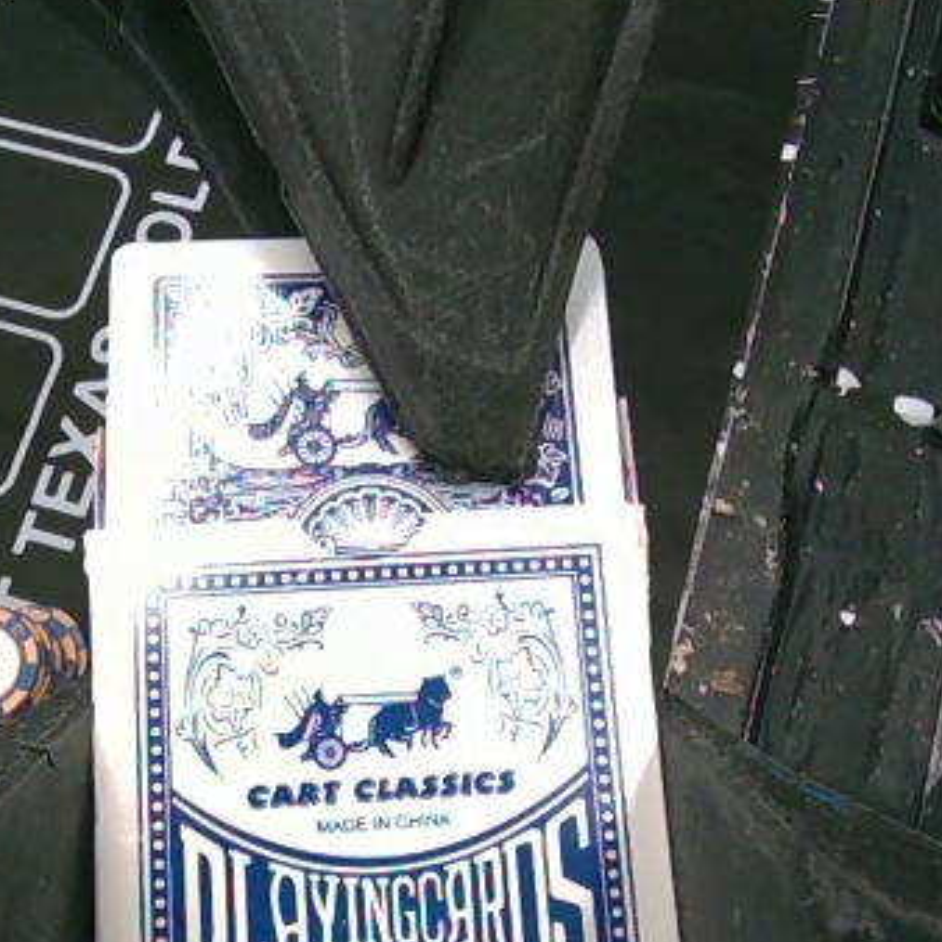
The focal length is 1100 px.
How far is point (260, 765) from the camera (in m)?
0.121
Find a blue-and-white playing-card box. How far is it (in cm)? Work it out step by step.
Location: (388, 840)
Endpoints: (97, 881), (671, 869)
Size in pixels = √((671 - 97)² + (881 - 869)²) = 574 px
Actual size ≈ 6.2 cm
Depth = focal length × actual size / size in pixels = 1100 × 6.2 / 574 = 11.9 cm
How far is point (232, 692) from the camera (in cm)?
12.3
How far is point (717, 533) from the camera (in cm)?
42.0
